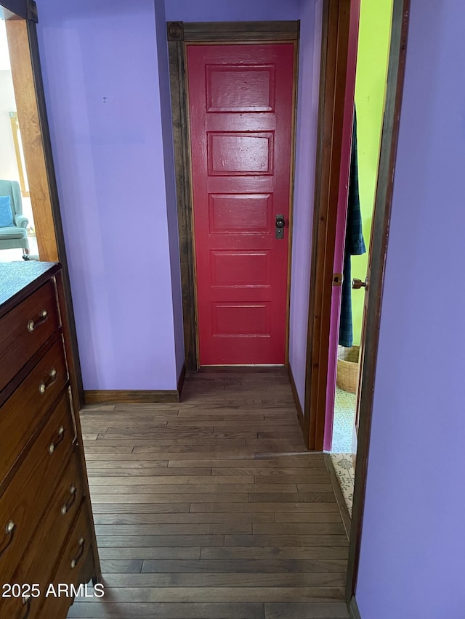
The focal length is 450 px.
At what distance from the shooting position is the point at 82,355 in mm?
2795

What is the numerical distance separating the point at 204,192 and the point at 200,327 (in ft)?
3.10

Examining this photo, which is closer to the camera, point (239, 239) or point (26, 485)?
point (26, 485)

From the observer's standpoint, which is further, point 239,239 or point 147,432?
point 239,239

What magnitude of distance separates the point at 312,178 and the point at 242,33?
1.11m

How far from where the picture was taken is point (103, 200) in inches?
100.0

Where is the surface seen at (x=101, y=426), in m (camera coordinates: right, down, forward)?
(-0.77, 0.69, 2.62)

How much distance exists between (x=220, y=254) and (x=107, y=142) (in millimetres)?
1011

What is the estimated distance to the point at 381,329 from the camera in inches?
47.7

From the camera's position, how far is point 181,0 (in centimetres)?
262

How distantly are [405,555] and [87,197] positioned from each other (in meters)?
2.27

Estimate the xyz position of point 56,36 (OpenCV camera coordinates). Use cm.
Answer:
(-90, -140, 230)

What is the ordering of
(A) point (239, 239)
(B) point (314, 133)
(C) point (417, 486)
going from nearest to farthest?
(C) point (417, 486), (B) point (314, 133), (A) point (239, 239)

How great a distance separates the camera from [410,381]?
1.02 metres

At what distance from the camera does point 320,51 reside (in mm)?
1992

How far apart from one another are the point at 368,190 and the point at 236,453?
1.90 m

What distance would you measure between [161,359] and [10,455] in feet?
5.93

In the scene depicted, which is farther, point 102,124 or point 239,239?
point 239,239

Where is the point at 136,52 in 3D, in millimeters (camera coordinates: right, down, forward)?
(-501, -1339, 2330)

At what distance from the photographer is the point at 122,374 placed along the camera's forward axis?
2840mm

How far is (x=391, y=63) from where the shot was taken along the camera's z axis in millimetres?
1079

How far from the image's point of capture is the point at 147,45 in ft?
7.63

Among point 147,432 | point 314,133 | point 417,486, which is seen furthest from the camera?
point 147,432
